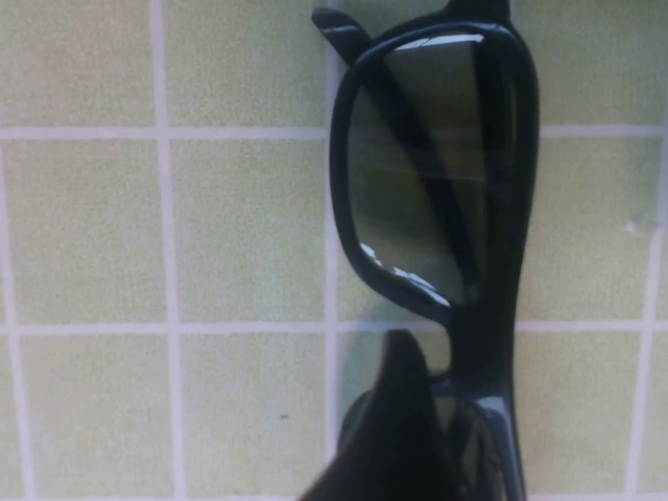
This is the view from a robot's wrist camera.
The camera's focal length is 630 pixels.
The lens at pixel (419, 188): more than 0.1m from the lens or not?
yes

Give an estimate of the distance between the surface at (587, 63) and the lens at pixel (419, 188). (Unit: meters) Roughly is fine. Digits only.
0.05

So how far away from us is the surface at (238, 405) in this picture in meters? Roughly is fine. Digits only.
0.17

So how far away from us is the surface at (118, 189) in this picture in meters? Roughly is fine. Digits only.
0.15

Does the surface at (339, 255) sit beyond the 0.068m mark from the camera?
yes

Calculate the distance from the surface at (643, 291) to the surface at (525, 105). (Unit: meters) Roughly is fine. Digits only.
0.06

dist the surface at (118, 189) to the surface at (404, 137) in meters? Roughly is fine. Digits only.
0.07

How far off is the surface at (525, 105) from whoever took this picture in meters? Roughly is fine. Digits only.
0.15

